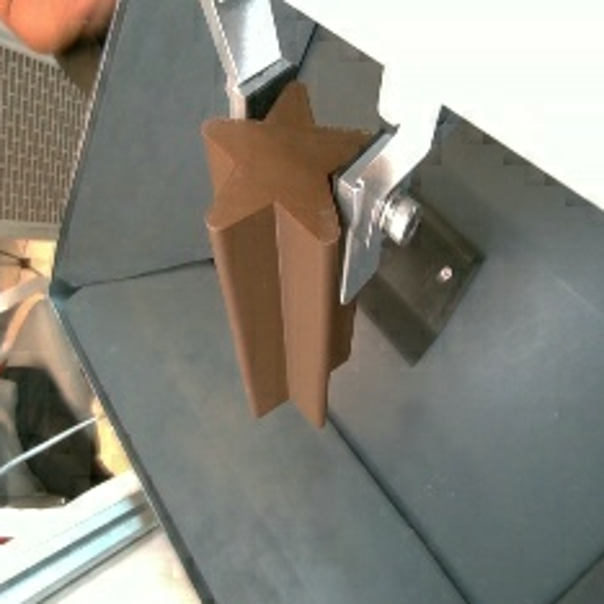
- How much distance separates the camera from the spot at x=21, y=269? Answer in a sentence.
- Relative to the camera, the spot at x=21, y=269 sits at a depth of 231.0 cm.
- How much distance separates the camera from the spot at x=398, y=478? Answer in a sentence.
- Relative to the camera, the spot at x=398, y=478 sits at a depth of 46.9 cm.
- How much distance separates the camera from the spot at x=292, y=478? Answer in a sentence.
- Relative to the camera, the spot at x=292, y=478 sits at a depth of 47.5 cm.
- How much distance separates the camera from the spot at x=194, y=158? Answer in a sentence.
- Relative to the camera, the spot at x=194, y=158 sits at a depth of 53.7 cm.
- How much distance separates the camera from the spot at x=24, y=388? Answer in a sentence.
- Relative to the camera, the spot at x=24, y=388 sits at a depth of 113.9 cm.
- How much distance separates the camera from the spot at x=450, y=360? Answer in a sentence.
- Relative to the camera, the spot at x=450, y=360 sits at a depth of 43.3 cm.
